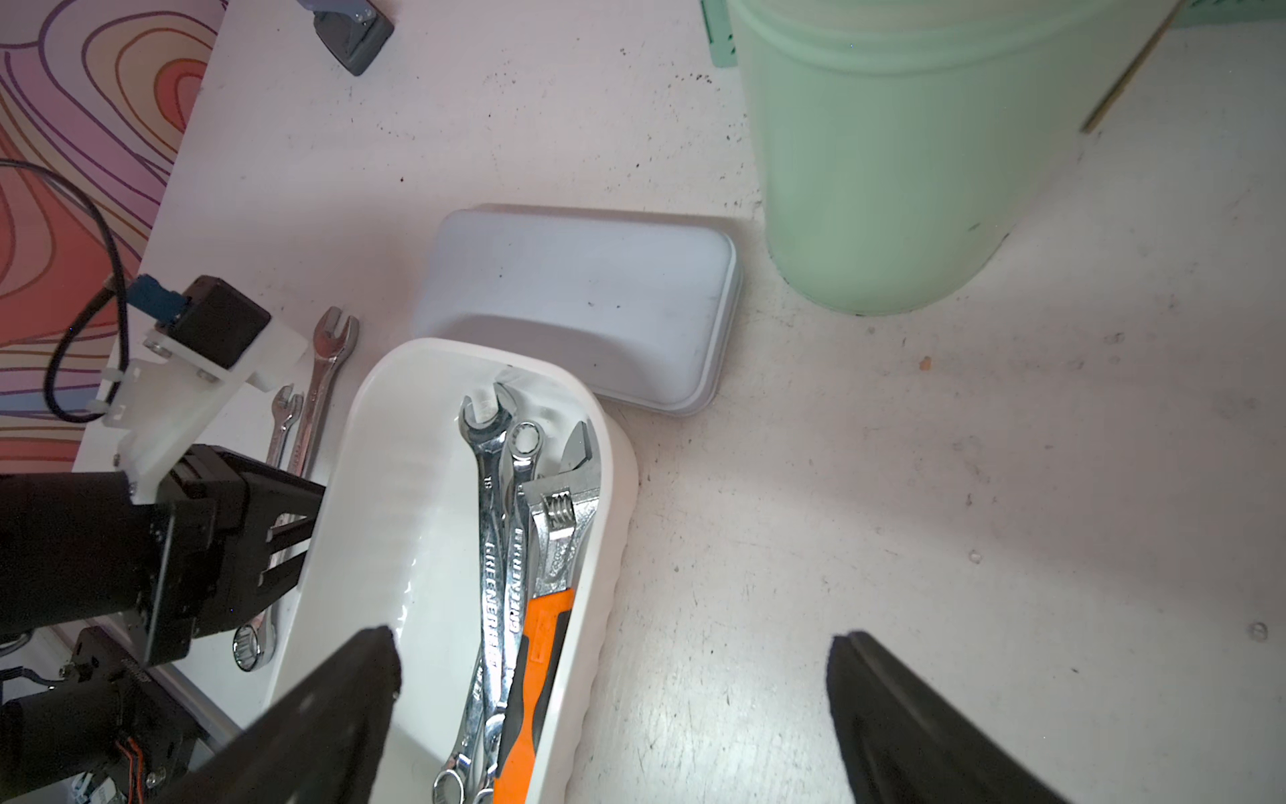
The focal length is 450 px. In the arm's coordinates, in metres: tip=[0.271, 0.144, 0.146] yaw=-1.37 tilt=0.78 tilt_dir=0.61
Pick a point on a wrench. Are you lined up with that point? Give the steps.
Wrench: at (332, 347)
Going straight down, the gripper lands at: (733, 580)
Offset right in the image: about -0.307 m
Offset up in the image: about 0.150 m
Image right, in the arm's axes = (cos(yaw), sin(yaw)) = (cos(-1.37), sin(-1.37)) = (0.199, -0.980)
Image up, in the arm's axes = (-sin(yaw), cos(yaw)) = (0.980, 0.199)
Move = offset right * image right + offset up * image up = -0.307 * (0.199, -0.980) + 0.150 * (0.980, 0.199) = (0.086, 0.331) m
Target = tip + move = (0.271, 0.144) + (0.086, 0.331) = (0.357, 0.475) m
Length of the move = sqrt(0.086^2 + 0.331^2) = 0.342 m
Lined up (within 0.02 m)? 0.342 >= 0.02, so no
